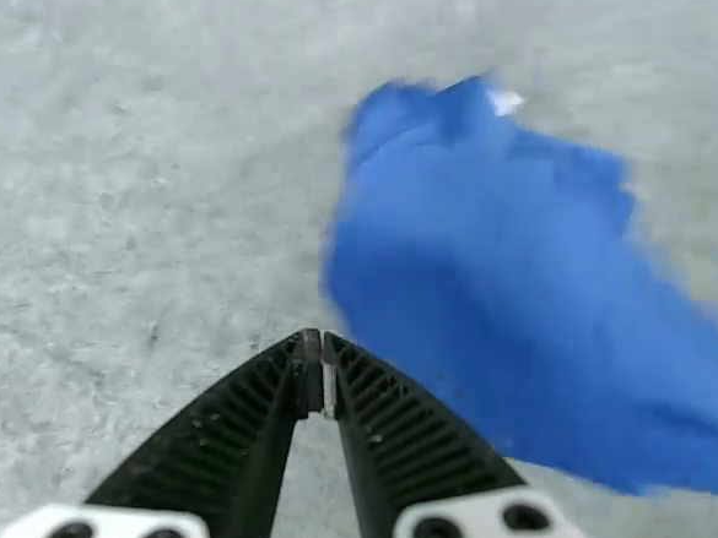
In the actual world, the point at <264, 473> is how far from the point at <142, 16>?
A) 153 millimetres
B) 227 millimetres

B

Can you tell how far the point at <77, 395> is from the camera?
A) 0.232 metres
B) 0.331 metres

A

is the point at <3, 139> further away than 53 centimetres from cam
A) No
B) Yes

A

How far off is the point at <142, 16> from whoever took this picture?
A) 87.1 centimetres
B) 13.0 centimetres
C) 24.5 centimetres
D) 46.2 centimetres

C

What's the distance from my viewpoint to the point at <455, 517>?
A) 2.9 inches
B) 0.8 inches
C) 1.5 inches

A

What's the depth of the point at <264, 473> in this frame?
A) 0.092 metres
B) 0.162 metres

A

